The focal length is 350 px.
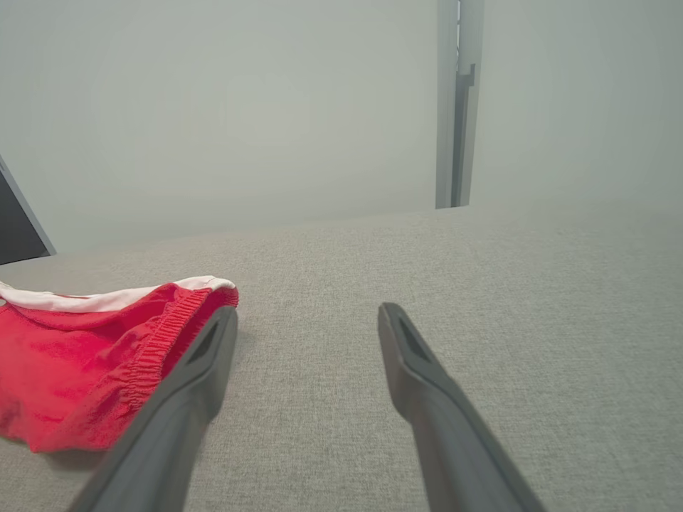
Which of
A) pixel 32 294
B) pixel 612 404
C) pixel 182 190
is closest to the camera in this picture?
pixel 612 404

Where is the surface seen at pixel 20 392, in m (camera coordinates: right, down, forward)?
(-0.227, 0.096, 0.213)

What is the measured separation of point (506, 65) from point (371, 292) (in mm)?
561

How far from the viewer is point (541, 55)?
2.091ft

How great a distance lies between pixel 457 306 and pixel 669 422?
0.425 feet

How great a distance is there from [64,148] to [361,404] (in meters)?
0.87

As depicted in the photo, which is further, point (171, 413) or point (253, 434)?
point (253, 434)

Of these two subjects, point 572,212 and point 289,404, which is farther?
point 572,212

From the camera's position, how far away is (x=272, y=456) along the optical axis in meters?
0.18

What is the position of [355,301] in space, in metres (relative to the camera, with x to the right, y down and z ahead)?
(0.010, 0.038, 0.288)

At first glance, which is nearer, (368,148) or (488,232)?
(488,232)

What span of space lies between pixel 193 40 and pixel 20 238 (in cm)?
144.2

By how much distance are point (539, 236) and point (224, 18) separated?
2.017 feet

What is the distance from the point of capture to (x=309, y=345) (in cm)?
24.7

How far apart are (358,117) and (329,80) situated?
0.09 m

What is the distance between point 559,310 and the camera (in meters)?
0.26

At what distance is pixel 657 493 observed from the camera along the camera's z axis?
0.514 feet

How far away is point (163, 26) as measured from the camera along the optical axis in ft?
2.04

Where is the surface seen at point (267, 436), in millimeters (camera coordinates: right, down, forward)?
(-42, 104, 189)

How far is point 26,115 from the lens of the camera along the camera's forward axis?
2.252 ft

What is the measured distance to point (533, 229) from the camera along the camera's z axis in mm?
385

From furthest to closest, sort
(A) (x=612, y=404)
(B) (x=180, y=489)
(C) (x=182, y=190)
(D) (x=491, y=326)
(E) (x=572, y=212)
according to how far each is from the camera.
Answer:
(C) (x=182, y=190)
(E) (x=572, y=212)
(D) (x=491, y=326)
(A) (x=612, y=404)
(B) (x=180, y=489)

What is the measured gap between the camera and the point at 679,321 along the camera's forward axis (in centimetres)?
24.9
